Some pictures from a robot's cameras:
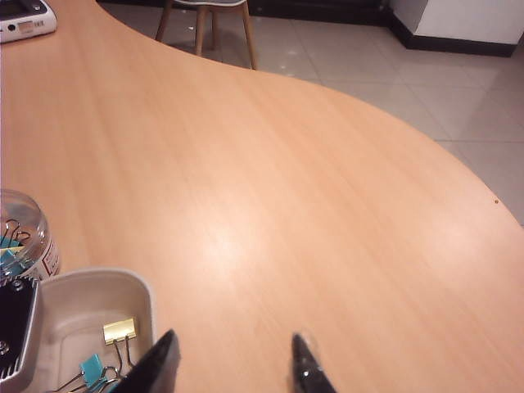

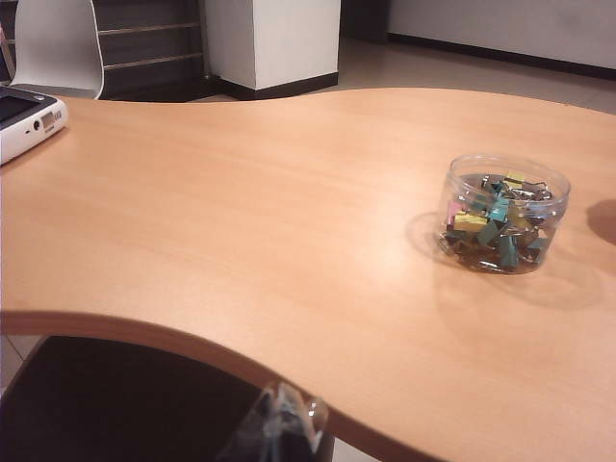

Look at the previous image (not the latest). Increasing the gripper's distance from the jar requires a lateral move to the right.
